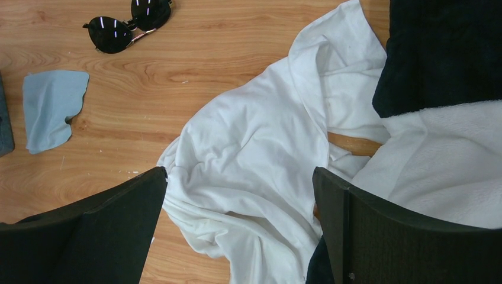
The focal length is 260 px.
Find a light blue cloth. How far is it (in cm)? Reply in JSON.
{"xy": [54, 88], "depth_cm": 42.0}
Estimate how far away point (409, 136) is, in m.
0.229
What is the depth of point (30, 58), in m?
0.440
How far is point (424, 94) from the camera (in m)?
0.211
